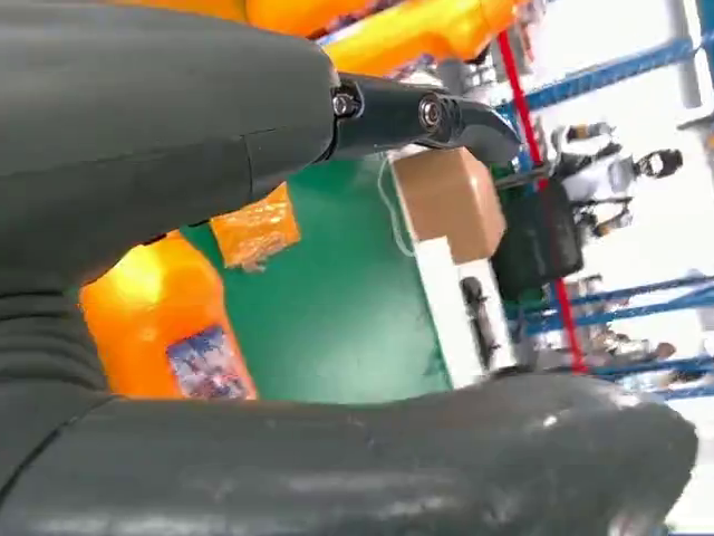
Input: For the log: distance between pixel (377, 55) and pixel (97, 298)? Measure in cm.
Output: The segment joining pixel (377, 55) and pixel (97, 298) has a length of 34.5 cm.
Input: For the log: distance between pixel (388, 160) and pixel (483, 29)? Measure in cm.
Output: The segment joining pixel (388, 160) and pixel (483, 29) has a length of 37.2 cm.
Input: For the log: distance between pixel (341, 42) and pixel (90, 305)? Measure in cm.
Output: The segment joining pixel (341, 42) and pixel (90, 305) has a length of 35.0 cm.
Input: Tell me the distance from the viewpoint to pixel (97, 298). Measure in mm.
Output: Looking through the camera, pixel (97, 298) is about 279 mm away.
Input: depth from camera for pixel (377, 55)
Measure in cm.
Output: From the lens, pixel (377, 55) is about 47.7 cm away.
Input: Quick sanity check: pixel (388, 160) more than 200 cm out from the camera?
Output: No.
